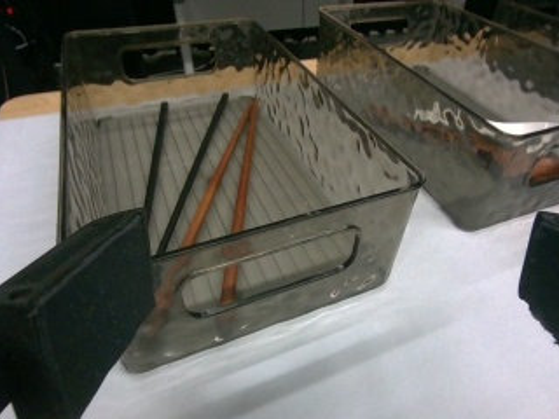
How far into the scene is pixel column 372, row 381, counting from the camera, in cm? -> 18.1
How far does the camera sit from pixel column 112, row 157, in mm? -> 313
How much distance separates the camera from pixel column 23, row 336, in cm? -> 5.6
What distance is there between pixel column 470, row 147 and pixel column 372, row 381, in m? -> 0.151
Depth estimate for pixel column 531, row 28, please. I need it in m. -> 0.406
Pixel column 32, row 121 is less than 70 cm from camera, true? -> Yep
